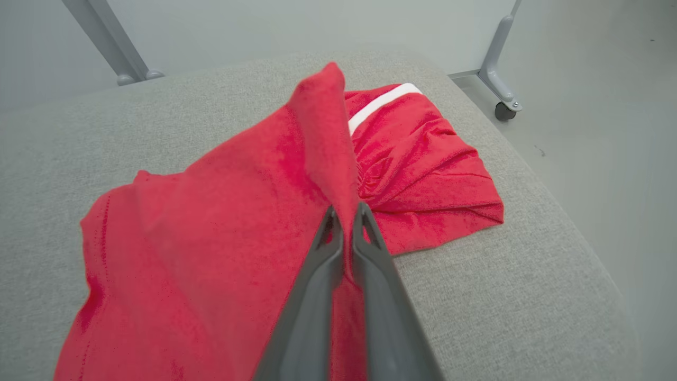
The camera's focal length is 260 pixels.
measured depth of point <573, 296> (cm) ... 17.7
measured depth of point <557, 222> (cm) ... 21.0
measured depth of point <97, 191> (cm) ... 22.1
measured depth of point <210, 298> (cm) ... 14.3
